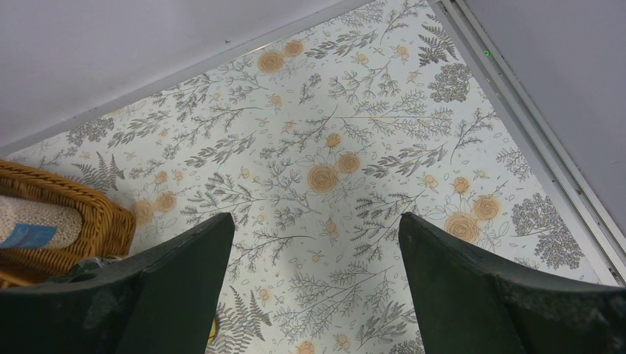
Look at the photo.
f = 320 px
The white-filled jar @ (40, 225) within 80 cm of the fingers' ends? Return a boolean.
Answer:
True
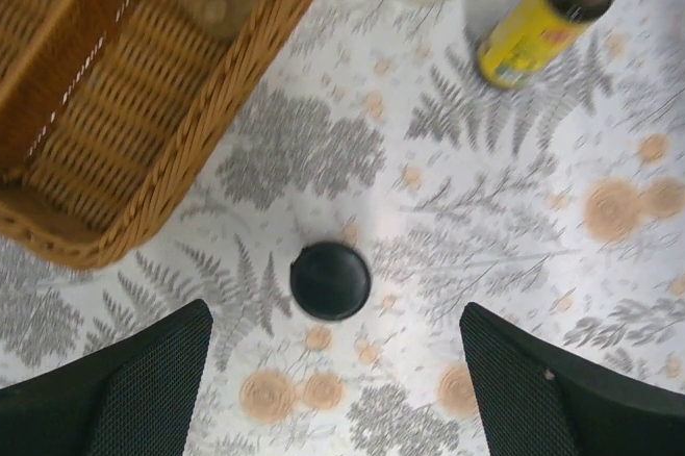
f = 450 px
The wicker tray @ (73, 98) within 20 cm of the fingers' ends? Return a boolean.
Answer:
False
